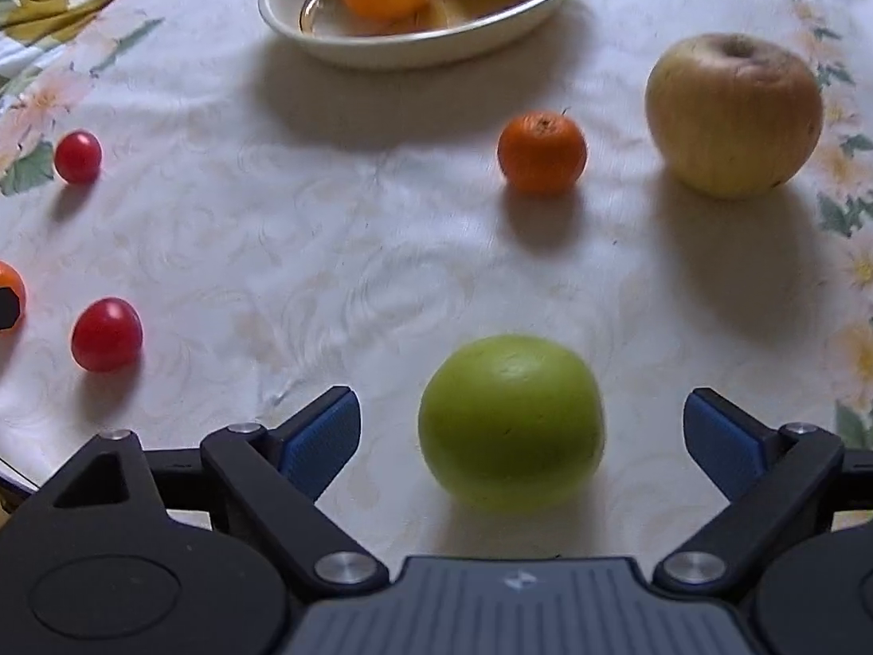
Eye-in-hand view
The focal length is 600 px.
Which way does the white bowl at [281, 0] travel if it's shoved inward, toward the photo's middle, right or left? right
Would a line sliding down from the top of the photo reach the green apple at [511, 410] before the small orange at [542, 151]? no
